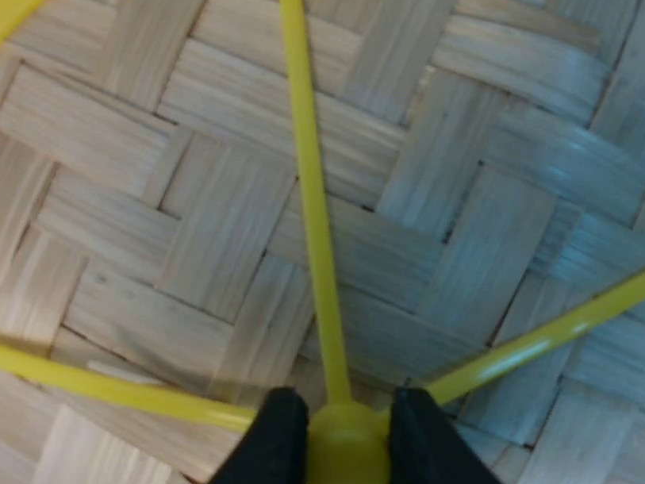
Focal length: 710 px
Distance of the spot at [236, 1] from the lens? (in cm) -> 13.4 cm
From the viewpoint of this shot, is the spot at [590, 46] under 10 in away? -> Yes
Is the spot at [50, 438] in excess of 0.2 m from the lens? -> No
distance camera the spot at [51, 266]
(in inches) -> 5.7 in
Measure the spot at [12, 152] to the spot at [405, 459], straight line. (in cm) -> 9.9 cm
